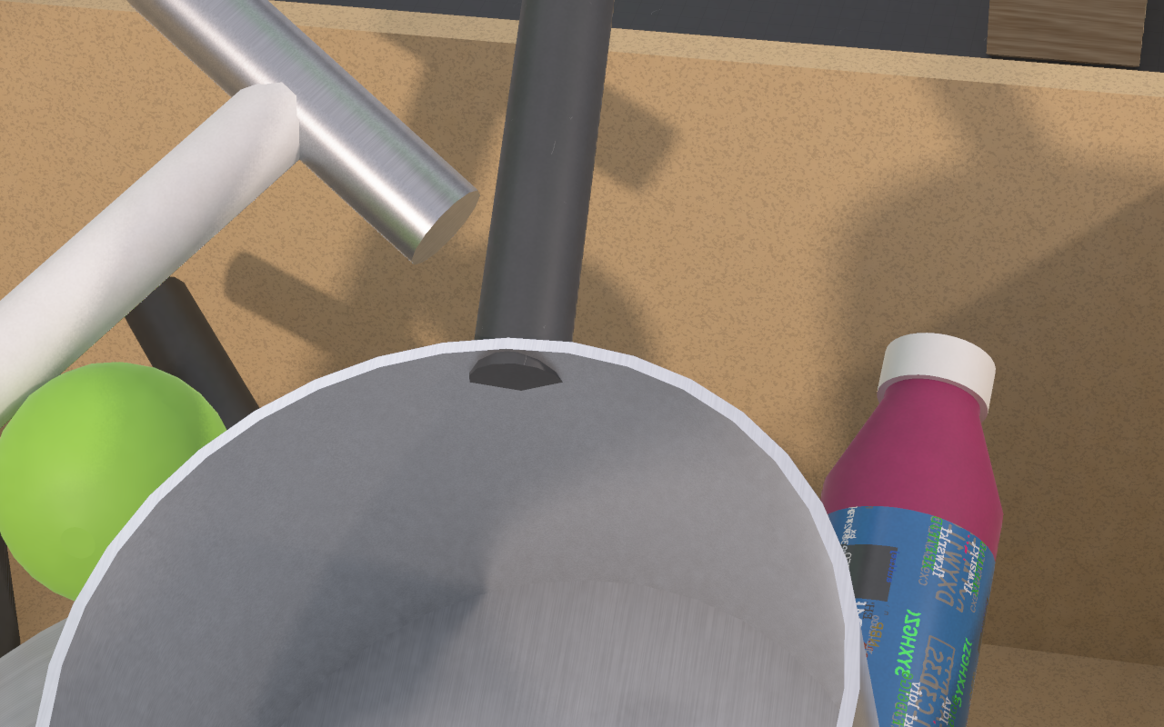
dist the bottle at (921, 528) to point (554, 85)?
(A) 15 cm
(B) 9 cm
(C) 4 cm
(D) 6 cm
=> (A)
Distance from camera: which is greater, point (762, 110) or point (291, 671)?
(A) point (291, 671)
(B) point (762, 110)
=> (B)
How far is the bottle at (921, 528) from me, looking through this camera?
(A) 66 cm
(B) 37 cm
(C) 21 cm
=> (A)
